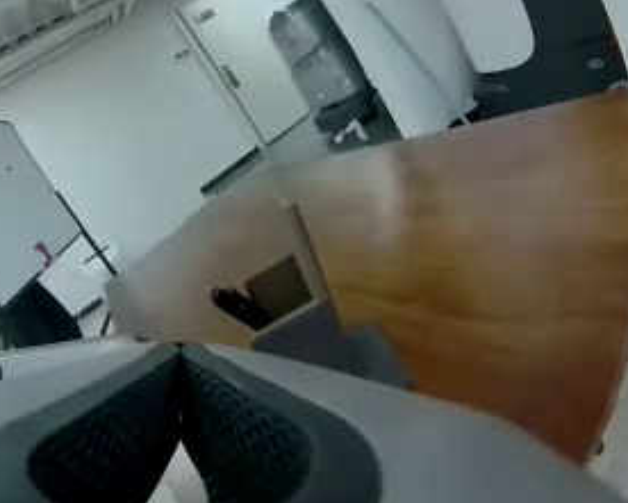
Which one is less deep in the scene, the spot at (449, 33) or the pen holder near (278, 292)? the pen holder near (278, 292)
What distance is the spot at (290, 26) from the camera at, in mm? 2177 millimeters
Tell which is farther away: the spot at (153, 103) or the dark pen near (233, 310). the spot at (153, 103)
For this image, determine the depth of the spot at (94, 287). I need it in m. 2.677 meters
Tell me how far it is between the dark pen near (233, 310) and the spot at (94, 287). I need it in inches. 122.8 inches
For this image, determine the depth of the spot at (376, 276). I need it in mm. 369 millimeters
